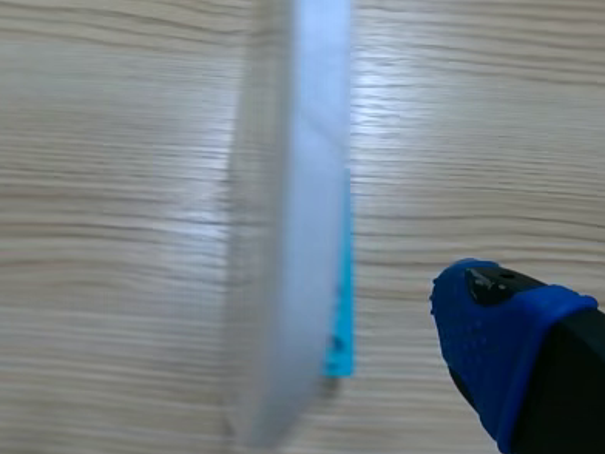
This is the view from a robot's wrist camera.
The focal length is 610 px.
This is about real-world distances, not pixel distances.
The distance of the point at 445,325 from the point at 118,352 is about 117 mm.
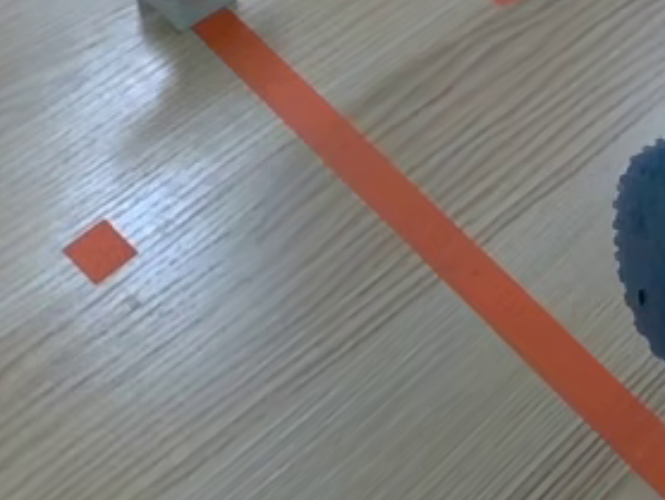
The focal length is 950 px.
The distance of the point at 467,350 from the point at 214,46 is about 162 mm.
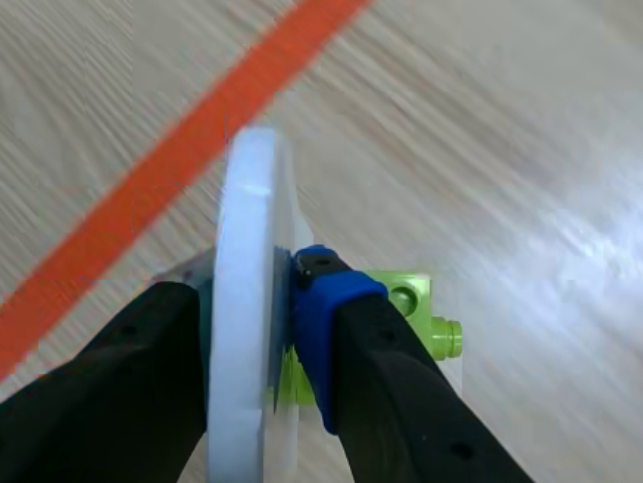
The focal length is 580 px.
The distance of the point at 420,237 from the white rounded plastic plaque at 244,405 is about 127 mm.
